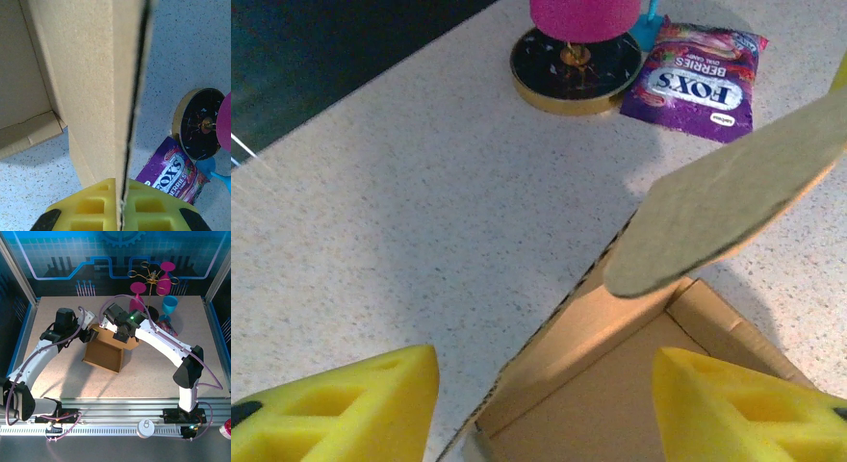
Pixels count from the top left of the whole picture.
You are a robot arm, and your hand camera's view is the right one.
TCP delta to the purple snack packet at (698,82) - Right 161 mm, then up 34 mm, then forward 358 mm
